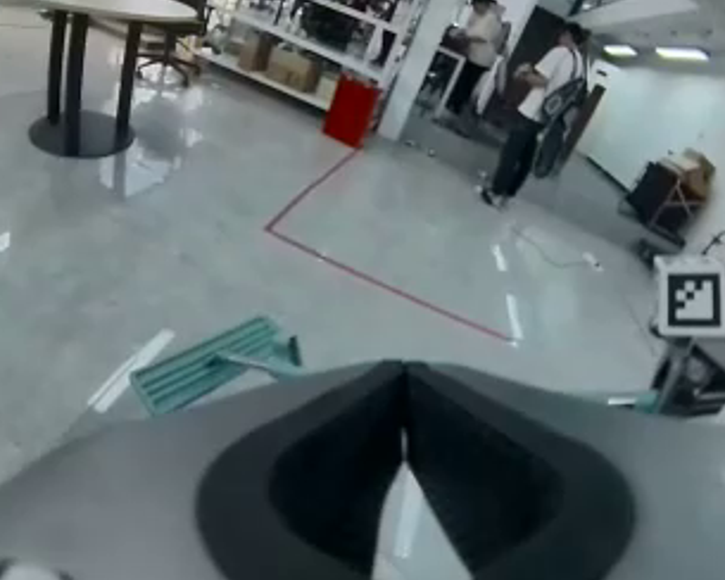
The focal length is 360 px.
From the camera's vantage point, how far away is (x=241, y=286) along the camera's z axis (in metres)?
1.18

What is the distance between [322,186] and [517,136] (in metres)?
1.70

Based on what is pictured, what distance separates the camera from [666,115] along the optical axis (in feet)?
10.50

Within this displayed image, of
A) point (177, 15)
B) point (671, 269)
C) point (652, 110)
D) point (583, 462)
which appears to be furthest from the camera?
point (652, 110)

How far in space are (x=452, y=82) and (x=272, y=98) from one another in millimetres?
1608

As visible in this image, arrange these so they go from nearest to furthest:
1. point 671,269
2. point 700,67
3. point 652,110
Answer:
1. point 671,269
2. point 700,67
3. point 652,110

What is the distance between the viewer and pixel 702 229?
8.841ft

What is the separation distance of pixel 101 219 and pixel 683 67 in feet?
19.30

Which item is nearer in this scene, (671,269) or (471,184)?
(671,269)

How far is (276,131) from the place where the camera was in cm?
217.4

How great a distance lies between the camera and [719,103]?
2.48 meters

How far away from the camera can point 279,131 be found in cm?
219.2

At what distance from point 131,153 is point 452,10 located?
2.42 metres

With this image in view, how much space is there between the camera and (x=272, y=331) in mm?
797

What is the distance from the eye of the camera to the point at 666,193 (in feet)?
9.01

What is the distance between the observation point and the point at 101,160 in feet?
4.30

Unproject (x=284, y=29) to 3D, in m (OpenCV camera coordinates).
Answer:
(-0.644, -1.927, 2.227)

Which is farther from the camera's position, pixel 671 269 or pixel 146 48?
pixel 146 48

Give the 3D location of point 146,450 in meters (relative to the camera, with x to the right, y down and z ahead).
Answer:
(-0.044, 0.034, 0.069)

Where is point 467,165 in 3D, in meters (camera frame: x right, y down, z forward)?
(0.908, -1.063, 2.880)

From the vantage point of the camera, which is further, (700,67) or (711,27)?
(700,67)

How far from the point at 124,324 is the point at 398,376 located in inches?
40.99

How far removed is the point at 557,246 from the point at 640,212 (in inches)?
66.48
